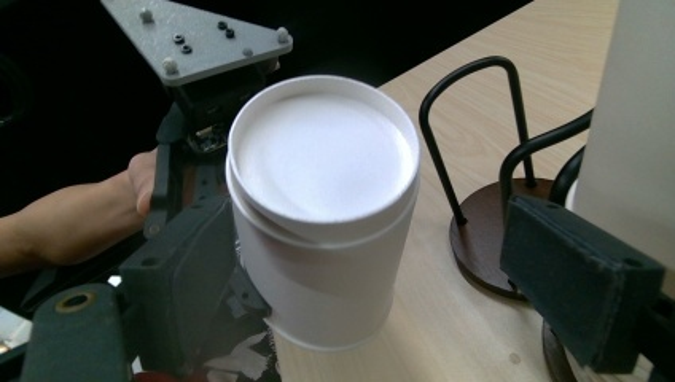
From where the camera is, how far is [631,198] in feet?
0.306

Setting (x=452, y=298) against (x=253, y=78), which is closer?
(x=253, y=78)

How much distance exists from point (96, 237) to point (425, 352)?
33.0 centimetres

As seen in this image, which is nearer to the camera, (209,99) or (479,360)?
(209,99)

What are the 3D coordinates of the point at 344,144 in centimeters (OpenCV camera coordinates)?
(0.3, -1.6, 11.9)

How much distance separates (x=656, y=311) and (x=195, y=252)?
0.088 metres

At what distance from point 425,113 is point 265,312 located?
151mm

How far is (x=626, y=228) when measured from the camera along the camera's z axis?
0.098 m

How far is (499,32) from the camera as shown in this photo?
1.671 ft

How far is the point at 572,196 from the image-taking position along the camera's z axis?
12.8cm

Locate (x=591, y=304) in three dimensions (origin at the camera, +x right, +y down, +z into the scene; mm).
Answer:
(49, 22, 66)

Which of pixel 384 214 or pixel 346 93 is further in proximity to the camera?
pixel 346 93

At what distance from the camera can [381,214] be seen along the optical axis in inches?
4.13

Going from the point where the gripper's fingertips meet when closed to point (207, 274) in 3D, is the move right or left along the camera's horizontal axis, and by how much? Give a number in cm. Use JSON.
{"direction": "left", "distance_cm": 3.7}

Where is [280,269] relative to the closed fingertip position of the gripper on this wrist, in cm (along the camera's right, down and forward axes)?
(-2.8, 2.2, 1.0)

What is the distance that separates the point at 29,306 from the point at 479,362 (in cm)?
51.1

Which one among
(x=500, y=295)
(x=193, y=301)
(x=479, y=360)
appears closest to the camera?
(x=193, y=301)

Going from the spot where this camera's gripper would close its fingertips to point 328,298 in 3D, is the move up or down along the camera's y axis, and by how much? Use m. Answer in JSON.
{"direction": "down", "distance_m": 0.035}

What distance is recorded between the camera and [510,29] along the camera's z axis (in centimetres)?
50.1

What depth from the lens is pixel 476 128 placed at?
37.3 centimetres

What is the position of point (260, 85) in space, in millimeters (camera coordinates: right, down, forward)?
(-43, -59, 195)

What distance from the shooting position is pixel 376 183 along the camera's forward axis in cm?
11.0

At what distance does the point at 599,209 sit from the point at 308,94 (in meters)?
0.104

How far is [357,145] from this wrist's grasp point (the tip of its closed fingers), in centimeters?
2.3

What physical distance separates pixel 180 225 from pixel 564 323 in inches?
3.41

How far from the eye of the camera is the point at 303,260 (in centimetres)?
11.3

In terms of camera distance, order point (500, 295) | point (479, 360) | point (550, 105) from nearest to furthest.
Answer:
point (479, 360) < point (500, 295) < point (550, 105)
